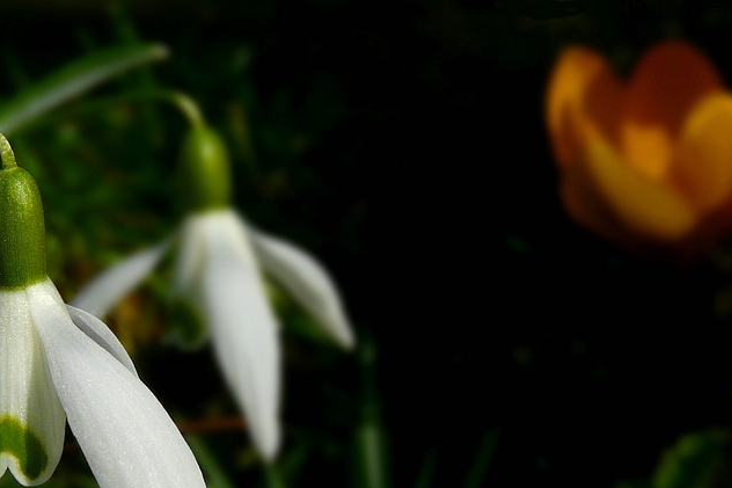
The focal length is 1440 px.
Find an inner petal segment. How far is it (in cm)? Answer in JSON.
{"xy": [11, 398], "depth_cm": 9.2}
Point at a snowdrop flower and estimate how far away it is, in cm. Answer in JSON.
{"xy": [26, 415], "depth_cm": 9.2}
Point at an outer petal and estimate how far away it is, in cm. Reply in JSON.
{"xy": [133, 454], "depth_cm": 8.6}
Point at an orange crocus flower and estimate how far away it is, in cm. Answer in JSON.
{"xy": [665, 145], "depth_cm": 18.2}
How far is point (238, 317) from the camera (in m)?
0.154
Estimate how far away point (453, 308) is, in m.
0.189
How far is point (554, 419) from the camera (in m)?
0.176
